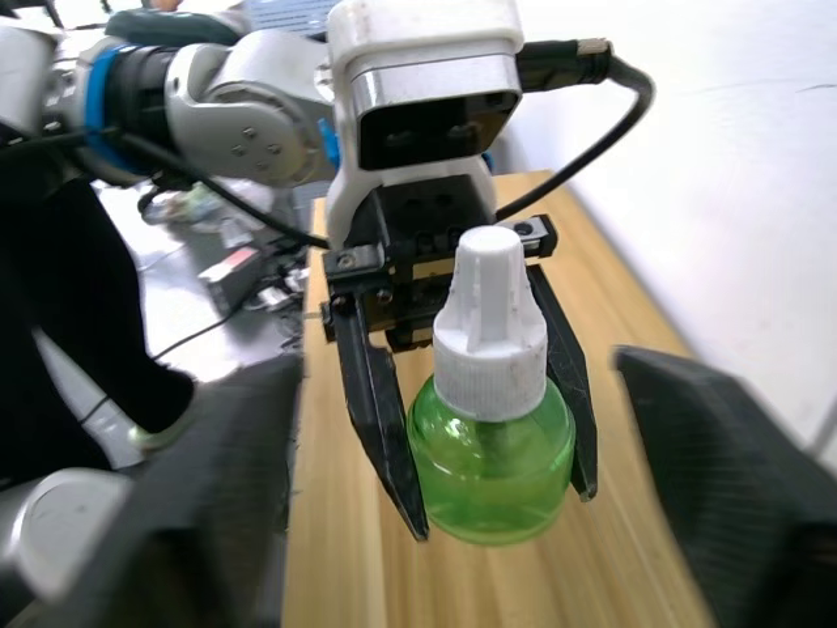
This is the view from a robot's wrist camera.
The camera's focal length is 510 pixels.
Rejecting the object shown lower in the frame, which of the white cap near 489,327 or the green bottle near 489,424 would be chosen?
The white cap.
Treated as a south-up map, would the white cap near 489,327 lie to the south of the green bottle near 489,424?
Yes.
